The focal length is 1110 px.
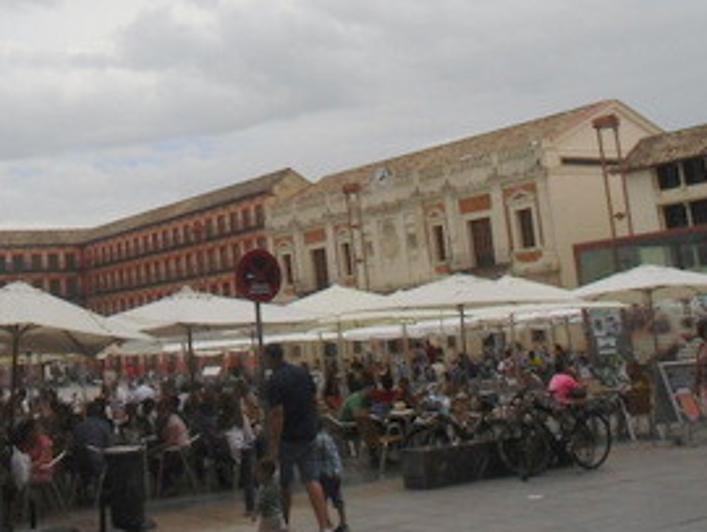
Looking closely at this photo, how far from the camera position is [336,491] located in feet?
29.8

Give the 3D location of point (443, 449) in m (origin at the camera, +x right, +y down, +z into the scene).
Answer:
(0.89, 1.87, 11.98)

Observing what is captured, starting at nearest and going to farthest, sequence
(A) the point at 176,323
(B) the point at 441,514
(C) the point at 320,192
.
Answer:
(B) the point at 441,514, (A) the point at 176,323, (C) the point at 320,192

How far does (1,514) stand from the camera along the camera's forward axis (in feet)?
31.0

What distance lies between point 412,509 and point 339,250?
47.3 m

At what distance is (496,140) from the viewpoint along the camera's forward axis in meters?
51.4

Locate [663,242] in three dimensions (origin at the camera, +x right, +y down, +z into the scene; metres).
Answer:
(4.91, -0.43, 18.78)

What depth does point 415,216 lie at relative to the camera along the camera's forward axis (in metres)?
52.7

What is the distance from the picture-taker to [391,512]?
34.0 feet

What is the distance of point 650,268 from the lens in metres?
16.8

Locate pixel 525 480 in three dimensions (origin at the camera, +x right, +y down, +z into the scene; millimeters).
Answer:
(1703, 2166, 12002)

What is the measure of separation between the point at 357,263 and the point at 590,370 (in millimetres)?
34660

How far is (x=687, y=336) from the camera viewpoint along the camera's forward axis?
18902 mm

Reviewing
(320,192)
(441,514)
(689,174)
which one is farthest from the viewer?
(320,192)

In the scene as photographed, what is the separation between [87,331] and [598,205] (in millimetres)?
38179

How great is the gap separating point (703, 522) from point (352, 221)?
47029 mm

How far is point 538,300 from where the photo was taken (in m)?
16.8

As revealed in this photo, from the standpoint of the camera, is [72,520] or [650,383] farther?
[650,383]

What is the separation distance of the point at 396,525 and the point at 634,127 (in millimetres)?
42681

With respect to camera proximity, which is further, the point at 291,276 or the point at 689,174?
the point at 291,276

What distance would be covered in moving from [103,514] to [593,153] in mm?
41173

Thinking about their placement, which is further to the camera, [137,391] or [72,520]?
[137,391]

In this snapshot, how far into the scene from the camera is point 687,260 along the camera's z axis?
61.1ft
